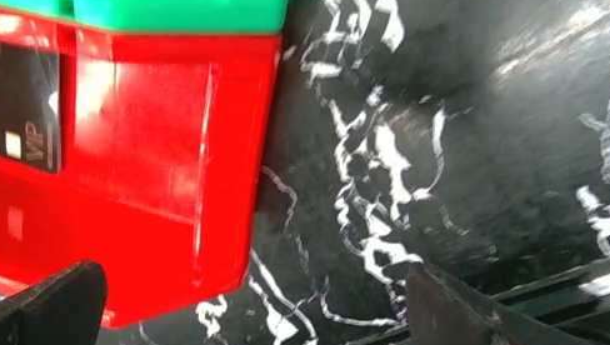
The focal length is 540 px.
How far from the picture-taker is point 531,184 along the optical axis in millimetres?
238

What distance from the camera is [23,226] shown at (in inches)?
9.97

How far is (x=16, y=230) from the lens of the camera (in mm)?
250

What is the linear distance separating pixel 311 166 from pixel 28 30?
5.21 inches

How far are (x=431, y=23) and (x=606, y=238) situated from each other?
0.396 ft

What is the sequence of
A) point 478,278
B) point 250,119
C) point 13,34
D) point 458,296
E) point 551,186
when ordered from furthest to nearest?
point 478,278
point 551,186
point 250,119
point 13,34
point 458,296

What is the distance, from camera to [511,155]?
0.235m

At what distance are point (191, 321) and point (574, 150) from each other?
0.218 m

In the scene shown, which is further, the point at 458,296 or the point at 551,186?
the point at 551,186

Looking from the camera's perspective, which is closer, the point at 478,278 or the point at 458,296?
the point at 458,296

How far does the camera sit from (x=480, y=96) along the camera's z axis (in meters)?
0.229

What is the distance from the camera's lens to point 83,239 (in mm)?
254

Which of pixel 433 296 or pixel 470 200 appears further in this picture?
pixel 470 200

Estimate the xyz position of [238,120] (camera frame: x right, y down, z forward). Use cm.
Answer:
(-2.6, -2.0, 21.2)

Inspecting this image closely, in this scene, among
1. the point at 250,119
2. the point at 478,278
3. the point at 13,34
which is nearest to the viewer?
the point at 13,34

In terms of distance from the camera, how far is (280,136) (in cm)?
25.5

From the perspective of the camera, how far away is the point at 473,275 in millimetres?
260

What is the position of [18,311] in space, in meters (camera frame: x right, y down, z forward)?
(-0.055, 0.026, 0.099)

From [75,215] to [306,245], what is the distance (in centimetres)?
11.8

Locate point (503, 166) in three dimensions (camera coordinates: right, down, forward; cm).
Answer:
(8.5, -0.2, 23.8)

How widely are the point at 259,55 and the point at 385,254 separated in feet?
0.389

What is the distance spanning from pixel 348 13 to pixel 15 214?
18.6 centimetres

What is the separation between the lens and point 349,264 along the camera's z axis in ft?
0.894
